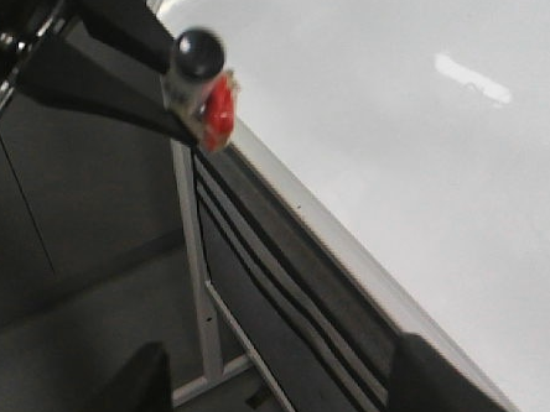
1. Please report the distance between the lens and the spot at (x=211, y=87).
About 8.5 inches.
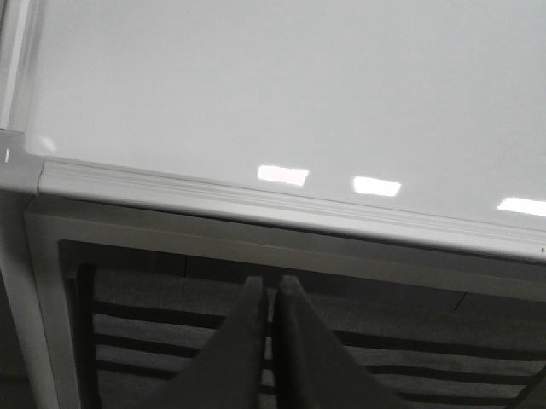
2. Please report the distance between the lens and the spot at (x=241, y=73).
About 9.0 inches.
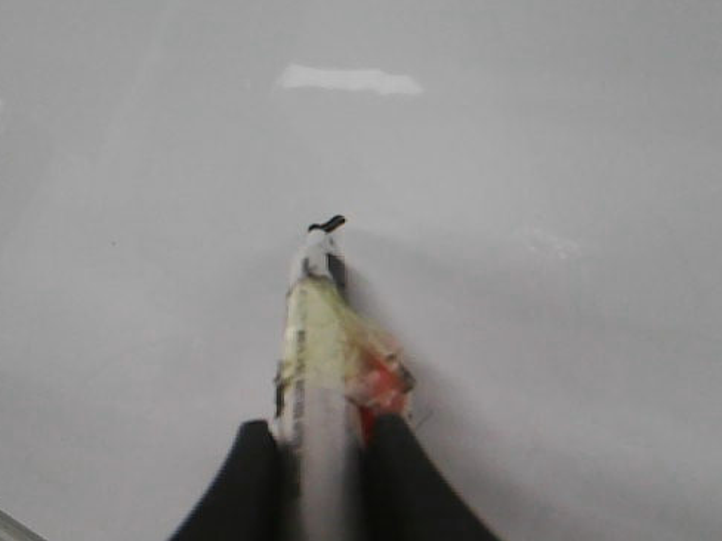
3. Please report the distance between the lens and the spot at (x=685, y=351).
About 7.0 inches.
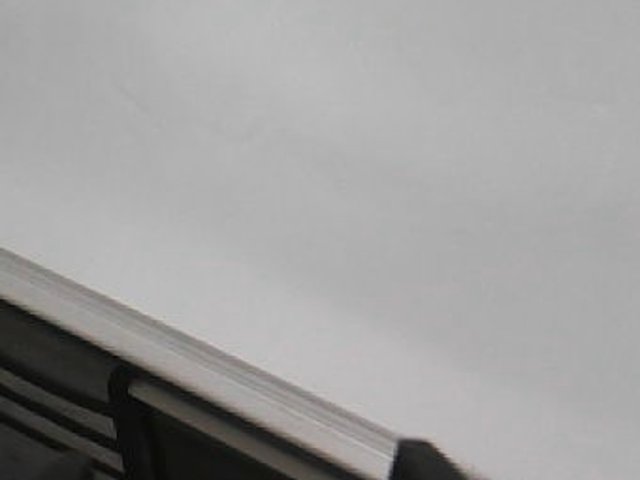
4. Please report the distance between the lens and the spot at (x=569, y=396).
About 11.6 inches.
